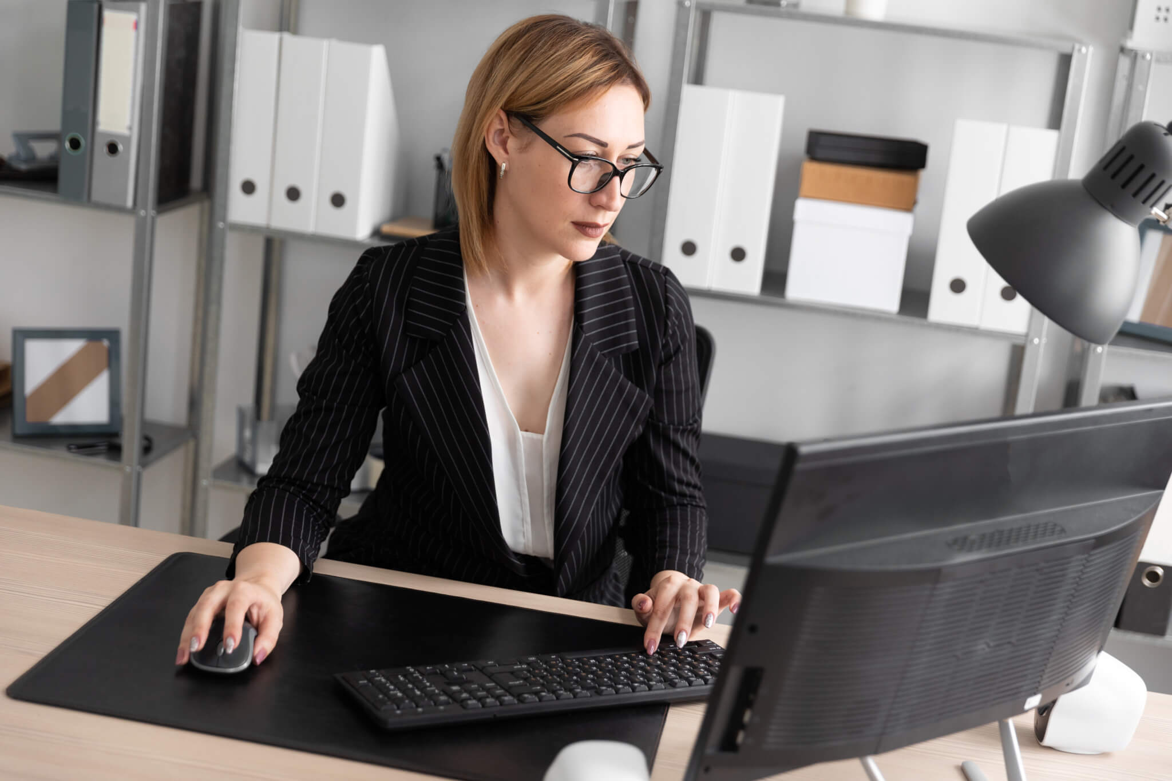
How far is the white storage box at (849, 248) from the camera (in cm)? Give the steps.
Endpoints: (790, 247), (905, 262)
Physical size: about 22.4 cm
Apparent size = sqrt((905 - 790)^2 + (262 - 247)^2) = 116 px
Focal length: about 1100 px
Depth = focal length * physical size / apparent size = 1100 * 22.4 / 116 = 212.4 cm
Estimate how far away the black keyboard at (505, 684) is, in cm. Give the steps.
Endpoints: (355, 702), (719, 670)
Physical size: about 34.3 cm
Apparent size = sqrt((719 - 355)^2 + (702 - 670)^2) = 365 px
Depth = focal length * physical size / apparent size = 1100 * 34.3 / 365 = 103.4 cm
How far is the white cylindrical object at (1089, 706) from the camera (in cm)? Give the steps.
Endpoints: (1043, 746), (1130, 668)
Physical size: about 11.4 cm
Apparent size = sqrt((1130 - 1043)^2 + (746 - 668)^2) = 117 px
Depth = focal length * physical size / apparent size = 1100 * 11.4 / 117 = 107.2 cm
